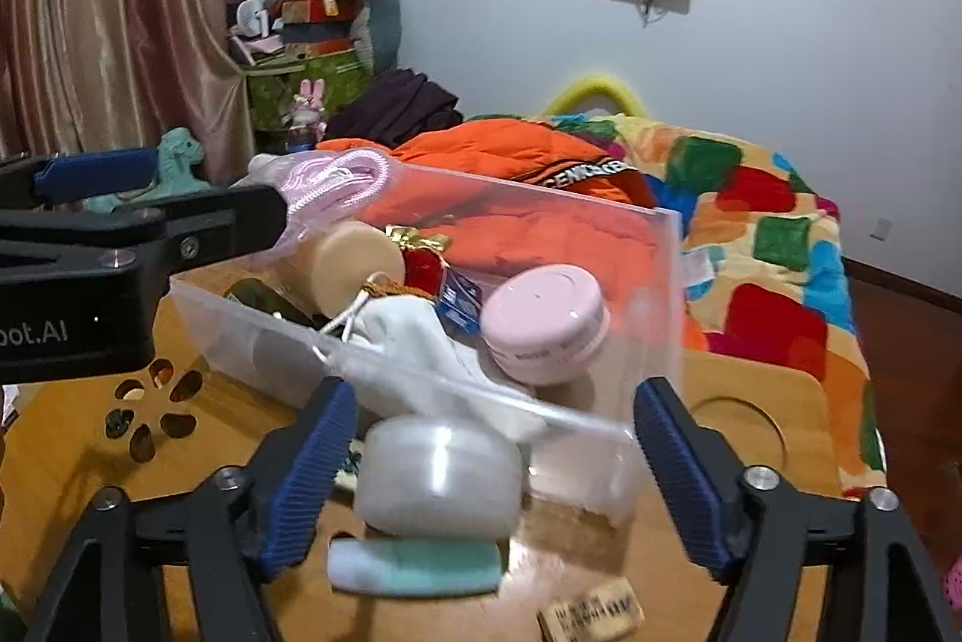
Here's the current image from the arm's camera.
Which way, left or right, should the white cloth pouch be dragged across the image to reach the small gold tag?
Right

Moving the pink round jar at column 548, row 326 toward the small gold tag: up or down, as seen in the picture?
Down

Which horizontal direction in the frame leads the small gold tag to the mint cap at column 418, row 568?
Left

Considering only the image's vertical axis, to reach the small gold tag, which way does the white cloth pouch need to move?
Down

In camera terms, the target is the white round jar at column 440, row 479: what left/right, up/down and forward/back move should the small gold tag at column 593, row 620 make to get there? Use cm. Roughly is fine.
6 cm to the left, 7 cm up and 0 cm forward

